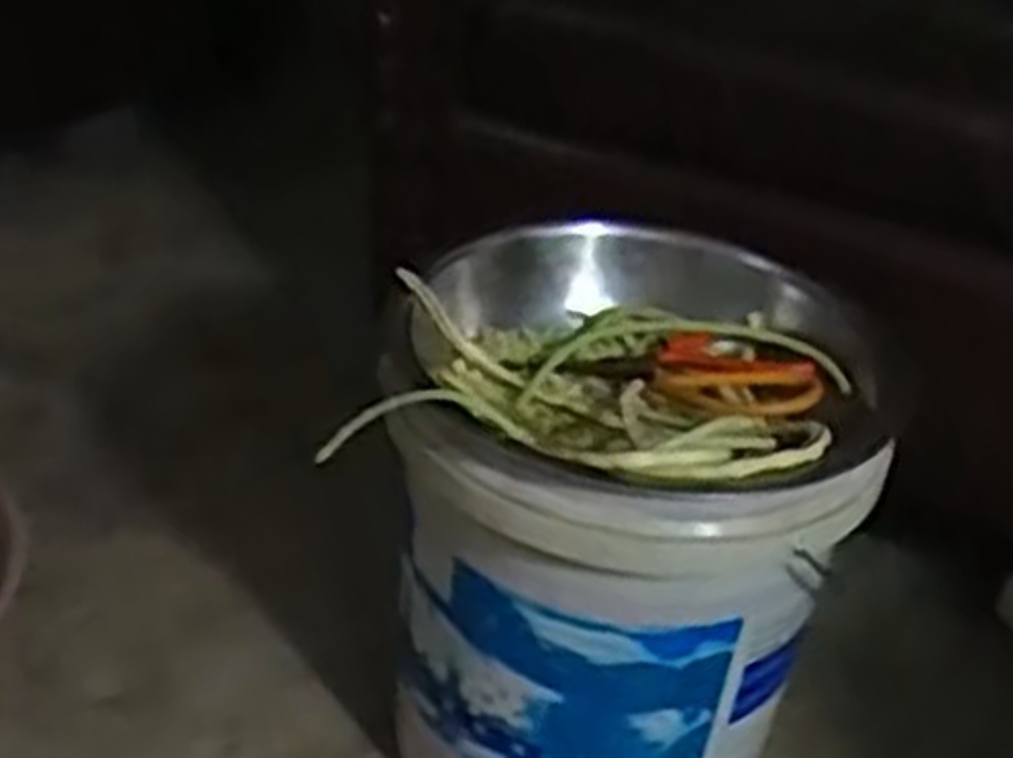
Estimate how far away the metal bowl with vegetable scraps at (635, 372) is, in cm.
83.8
